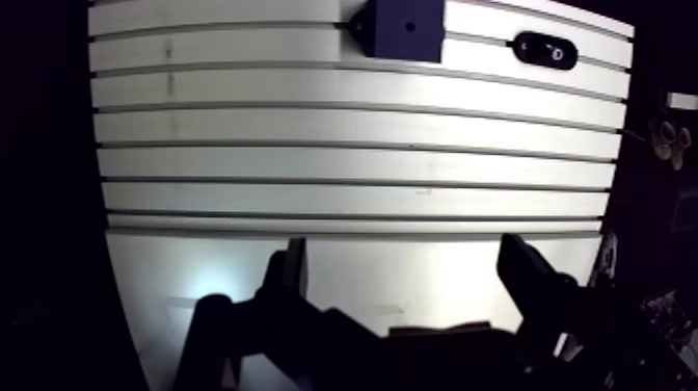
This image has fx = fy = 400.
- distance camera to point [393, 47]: 398 millimeters
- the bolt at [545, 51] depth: 442 millimeters
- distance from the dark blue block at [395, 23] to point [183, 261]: 425 millimeters
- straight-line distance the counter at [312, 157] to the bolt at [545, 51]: 342 millimeters
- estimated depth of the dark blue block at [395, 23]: 389 millimeters
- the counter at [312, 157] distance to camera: 512 millimeters
